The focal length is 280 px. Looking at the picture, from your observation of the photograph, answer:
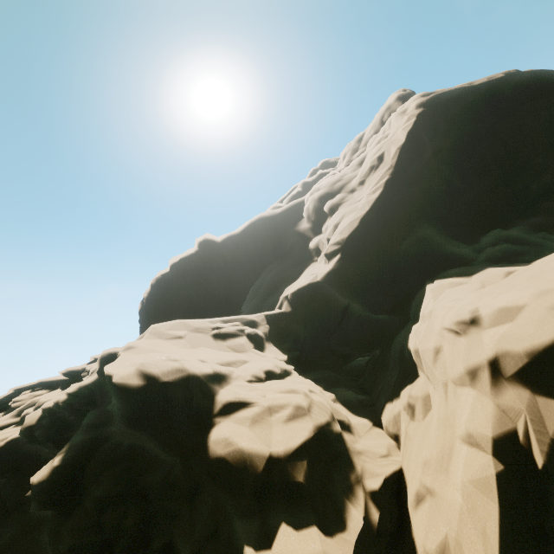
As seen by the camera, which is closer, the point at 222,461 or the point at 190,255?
the point at 222,461

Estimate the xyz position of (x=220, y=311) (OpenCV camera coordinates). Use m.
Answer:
(-6.34, 3.82, 30.97)

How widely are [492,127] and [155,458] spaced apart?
23430 millimetres

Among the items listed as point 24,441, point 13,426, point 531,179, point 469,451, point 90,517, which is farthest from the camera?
point 531,179

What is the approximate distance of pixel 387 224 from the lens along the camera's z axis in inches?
609

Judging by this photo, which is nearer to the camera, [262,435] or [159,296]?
[262,435]

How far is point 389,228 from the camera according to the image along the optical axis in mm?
15164

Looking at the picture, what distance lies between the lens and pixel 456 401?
6.35 m

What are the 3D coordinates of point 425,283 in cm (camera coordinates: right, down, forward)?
(595, 26, 1111)

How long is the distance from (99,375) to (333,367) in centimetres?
1026

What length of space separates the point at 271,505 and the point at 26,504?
1346 cm

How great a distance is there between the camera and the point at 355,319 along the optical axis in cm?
1391

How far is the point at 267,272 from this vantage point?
26.0m

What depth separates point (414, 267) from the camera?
12273mm

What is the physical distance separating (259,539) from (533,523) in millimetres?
4474

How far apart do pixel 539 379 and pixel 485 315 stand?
6.27 ft

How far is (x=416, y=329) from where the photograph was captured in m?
9.06

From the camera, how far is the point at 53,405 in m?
10.4

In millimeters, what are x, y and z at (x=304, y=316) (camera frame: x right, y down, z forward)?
(1533, 2214, 15570)

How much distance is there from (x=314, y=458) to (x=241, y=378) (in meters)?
3.25

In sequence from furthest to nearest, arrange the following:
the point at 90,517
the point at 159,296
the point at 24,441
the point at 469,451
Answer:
1. the point at 159,296
2. the point at 24,441
3. the point at 90,517
4. the point at 469,451

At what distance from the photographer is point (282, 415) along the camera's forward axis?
7.14 meters
